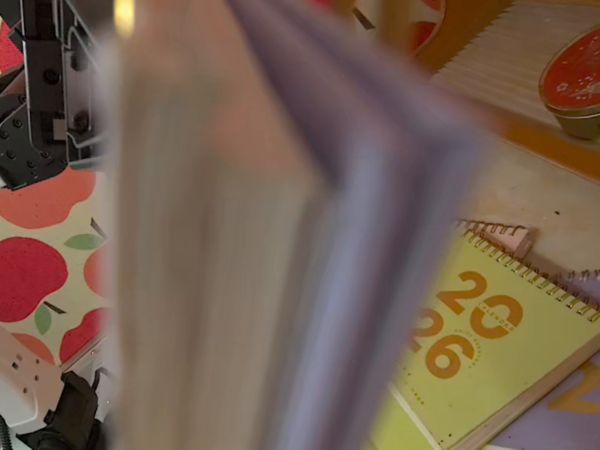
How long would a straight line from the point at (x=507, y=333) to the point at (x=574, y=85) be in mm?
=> Estimated: 237 millimetres.
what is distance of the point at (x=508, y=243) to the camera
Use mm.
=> 492 millimetres, roughly.
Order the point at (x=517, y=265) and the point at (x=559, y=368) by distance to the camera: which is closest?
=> the point at (x=559, y=368)
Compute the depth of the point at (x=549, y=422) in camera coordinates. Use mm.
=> 374 millimetres, roughly.
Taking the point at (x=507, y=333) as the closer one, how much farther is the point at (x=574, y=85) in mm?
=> Close to 106 millimetres.
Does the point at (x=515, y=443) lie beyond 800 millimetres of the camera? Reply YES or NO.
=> NO
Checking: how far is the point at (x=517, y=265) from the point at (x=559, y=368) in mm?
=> Best guess: 91 millimetres.
